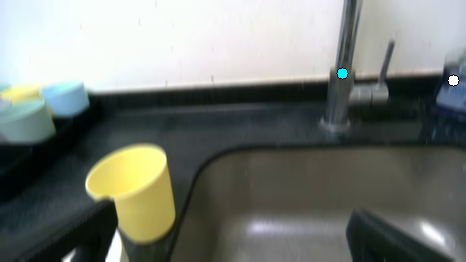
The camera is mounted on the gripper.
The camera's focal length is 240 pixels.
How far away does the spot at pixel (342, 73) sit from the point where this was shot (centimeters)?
Roughly 34.9 cm

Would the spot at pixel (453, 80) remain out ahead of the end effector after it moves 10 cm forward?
Yes

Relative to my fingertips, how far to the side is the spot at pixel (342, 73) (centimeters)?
14.3 cm right

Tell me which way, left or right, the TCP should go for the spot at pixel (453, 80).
Right

